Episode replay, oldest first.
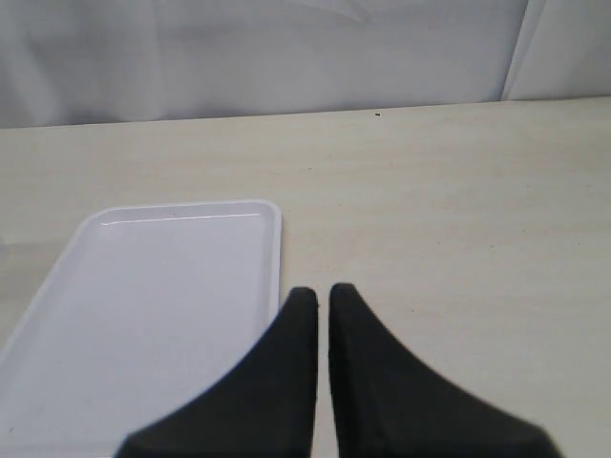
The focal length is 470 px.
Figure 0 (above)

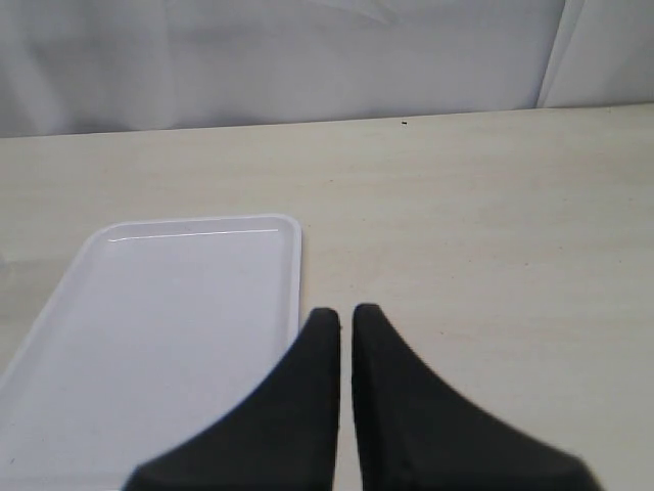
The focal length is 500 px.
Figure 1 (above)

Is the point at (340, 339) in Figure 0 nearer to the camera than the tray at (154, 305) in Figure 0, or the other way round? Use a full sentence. Between the tray at (154, 305) in Figure 0 and the point at (340, 339) in Figure 0, the lens is nearest to the point at (340, 339) in Figure 0.
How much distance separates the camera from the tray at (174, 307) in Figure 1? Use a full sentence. The tray at (174, 307) in Figure 1 lies at roughly 40.7 centimetres from the camera.
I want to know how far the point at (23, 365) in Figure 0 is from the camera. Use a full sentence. The distance from the camera to the point at (23, 365) in Figure 0 is 34.6 centimetres.
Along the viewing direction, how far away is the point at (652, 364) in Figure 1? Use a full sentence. Seen from the camera, the point at (652, 364) in Figure 1 lies at a depth of 33.8 centimetres.
